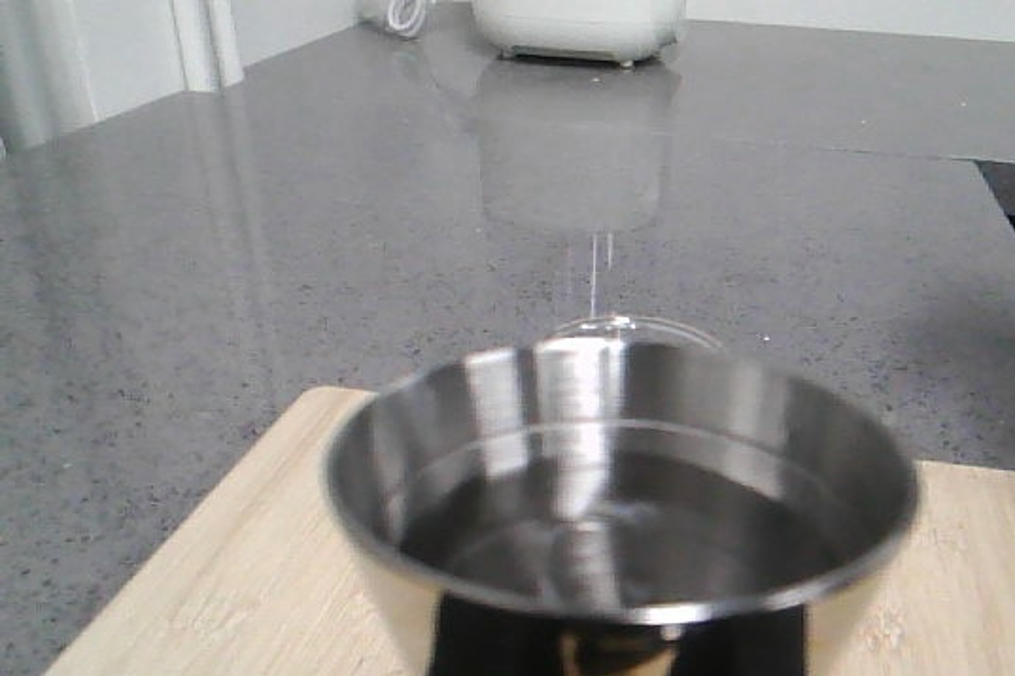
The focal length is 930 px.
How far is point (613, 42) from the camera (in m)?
0.902
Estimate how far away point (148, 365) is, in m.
0.370
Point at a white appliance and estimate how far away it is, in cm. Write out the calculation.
Location: (624, 33)
Edges: (482, 33), (681, 33)
Apparent size = 681 - 482 = 199 px
Physical size ≈ 19.9 cm
Depth = focal length × physical size / apparent size = 930 × 19.9 / 199 = 93.0 cm
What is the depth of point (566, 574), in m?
0.096
